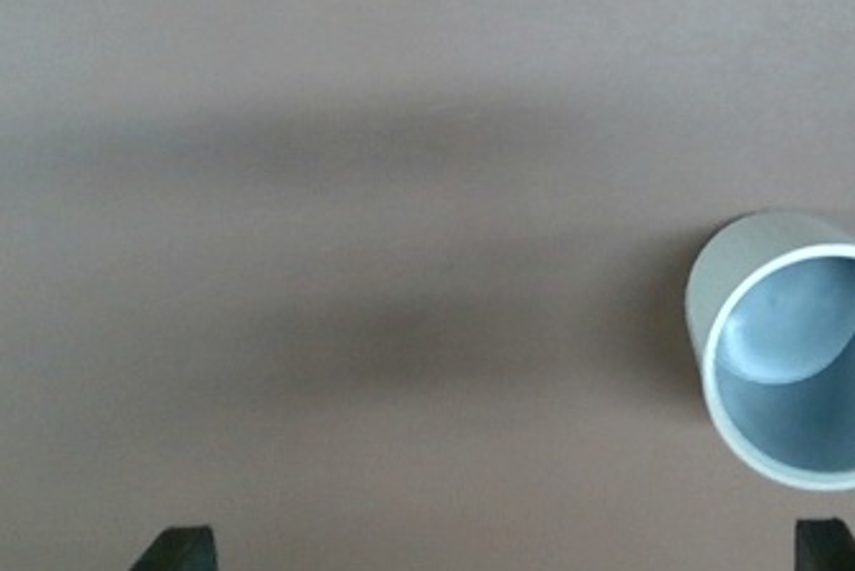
Prompt: What left-right shift would put the TCP in line with the cup at 823,356? Answer in a sentence.
Response: The left/right displacement of the cup at 823,356 relative to the tool tip is 11.4 cm to the right.

Prompt: Estimate the camera's range to the cup at 823,356. Tell me briefly.
Response: The depth at the cup at 823,356 is 39.8 cm.

